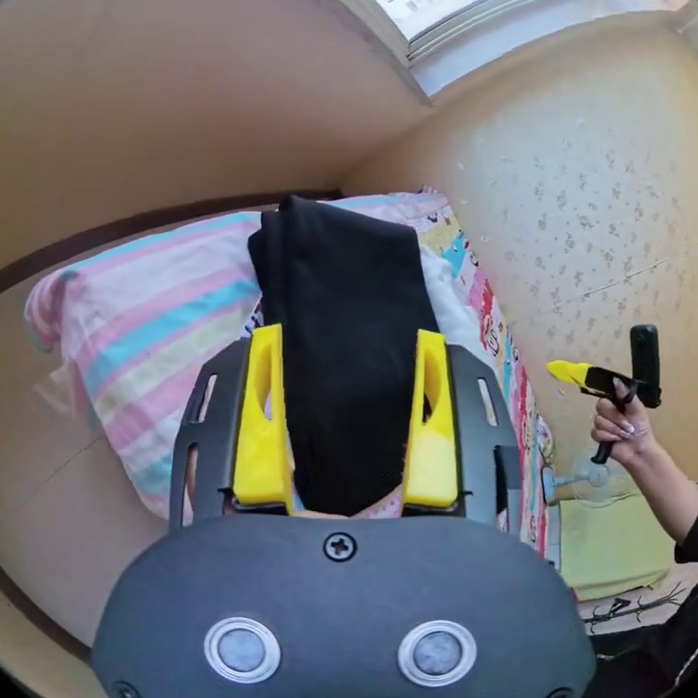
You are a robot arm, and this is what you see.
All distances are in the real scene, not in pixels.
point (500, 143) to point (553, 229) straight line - 0.67 meters
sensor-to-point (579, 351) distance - 1.59 meters
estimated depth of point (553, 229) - 1.38 meters
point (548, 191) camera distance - 1.28 meters
